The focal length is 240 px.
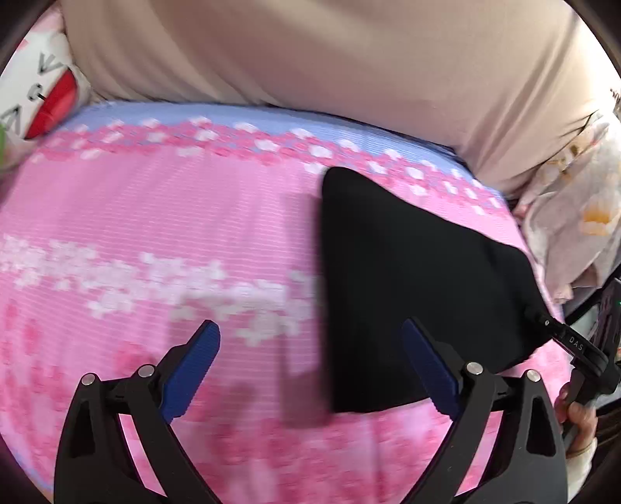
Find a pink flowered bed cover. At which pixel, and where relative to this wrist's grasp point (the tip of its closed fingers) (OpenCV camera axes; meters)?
(155, 217), offset (-0.173, -0.078, 0.099)

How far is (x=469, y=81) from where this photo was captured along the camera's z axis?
0.966 ft

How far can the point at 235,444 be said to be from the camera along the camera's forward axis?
0.433 feet

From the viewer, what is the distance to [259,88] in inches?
14.86

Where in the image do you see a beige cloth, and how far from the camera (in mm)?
(330, 54), 288 mm

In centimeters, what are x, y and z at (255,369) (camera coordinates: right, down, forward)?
(-4.3, 9.2, 17.5)

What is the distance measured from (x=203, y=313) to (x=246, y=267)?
64 mm

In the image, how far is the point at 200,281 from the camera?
0.206 metres

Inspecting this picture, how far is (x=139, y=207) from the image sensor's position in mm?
230

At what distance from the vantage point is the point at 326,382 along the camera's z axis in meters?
0.185

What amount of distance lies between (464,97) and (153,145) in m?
0.595

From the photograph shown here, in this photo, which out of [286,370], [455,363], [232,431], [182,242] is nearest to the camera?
[455,363]

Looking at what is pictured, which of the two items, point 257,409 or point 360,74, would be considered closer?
point 257,409

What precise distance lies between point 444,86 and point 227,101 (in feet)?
1.466

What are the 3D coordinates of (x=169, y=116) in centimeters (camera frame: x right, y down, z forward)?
(-28.2, -28.1, 36.2)

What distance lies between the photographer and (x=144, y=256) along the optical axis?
0.199 m

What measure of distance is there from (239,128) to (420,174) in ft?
1.228

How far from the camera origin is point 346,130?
0.460 meters

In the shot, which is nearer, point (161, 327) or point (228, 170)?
point (161, 327)
